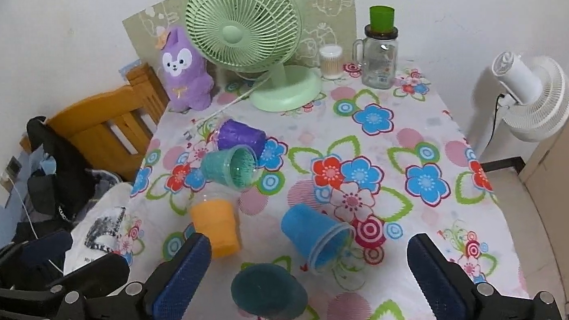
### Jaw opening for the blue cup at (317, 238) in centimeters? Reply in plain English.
6.0 cm wide.

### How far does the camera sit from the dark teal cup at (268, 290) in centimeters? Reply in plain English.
I'd estimate 21.1 cm.

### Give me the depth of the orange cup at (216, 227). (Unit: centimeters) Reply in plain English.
Depth: 31.9 cm.

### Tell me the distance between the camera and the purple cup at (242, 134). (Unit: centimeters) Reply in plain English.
42.2 cm.

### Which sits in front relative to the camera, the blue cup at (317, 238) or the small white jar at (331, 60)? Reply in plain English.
The blue cup is the nearer one.

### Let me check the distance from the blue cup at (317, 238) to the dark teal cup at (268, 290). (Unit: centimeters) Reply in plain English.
I get 9.0 cm.

